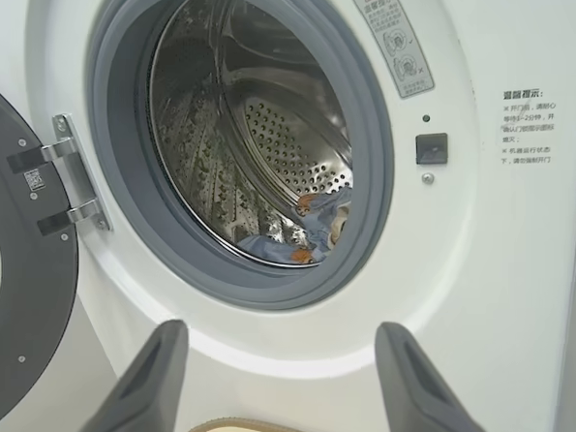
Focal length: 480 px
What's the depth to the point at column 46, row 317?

50.3 cm

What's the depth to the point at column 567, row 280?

31.6 cm

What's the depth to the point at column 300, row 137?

70.2 cm

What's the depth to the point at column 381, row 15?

32.0 cm

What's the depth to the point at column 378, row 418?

45.3 cm

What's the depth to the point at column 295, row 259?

59.9 cm

